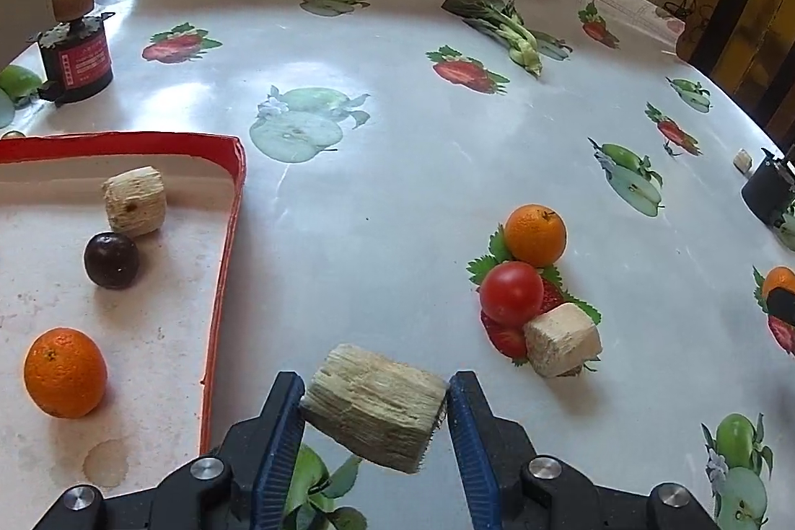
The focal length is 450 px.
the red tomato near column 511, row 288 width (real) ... 1.2 in
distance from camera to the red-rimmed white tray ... 7.9 in
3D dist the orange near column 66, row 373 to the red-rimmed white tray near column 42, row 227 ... 4.6 in
